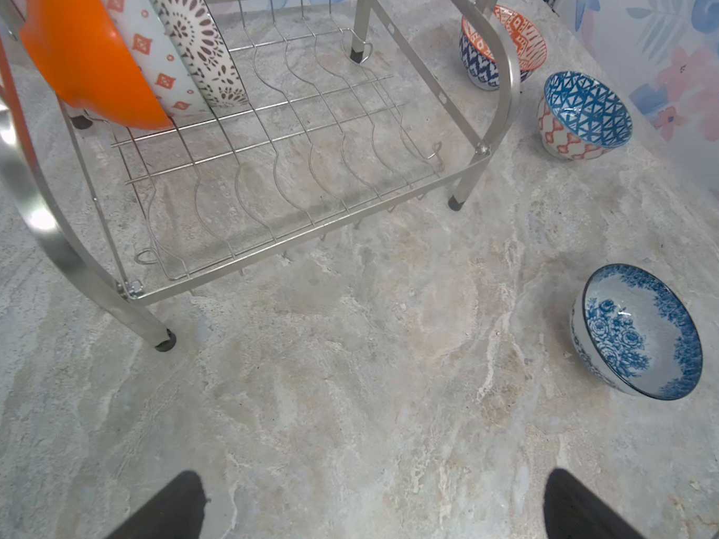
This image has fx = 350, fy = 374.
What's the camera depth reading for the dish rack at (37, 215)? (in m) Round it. That's 0.17 meters.
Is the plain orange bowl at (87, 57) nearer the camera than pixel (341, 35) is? Yep
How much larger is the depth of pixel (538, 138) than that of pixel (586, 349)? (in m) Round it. Just about 0.17 meters.
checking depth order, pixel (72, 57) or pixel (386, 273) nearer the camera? Pixel (72, 57), it seems.
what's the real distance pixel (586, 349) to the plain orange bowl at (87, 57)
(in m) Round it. 0.42 meters
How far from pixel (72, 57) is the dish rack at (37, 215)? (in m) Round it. They're about 0.13 meters apart.
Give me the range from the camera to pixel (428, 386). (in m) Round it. 0.30 meters from the camera.
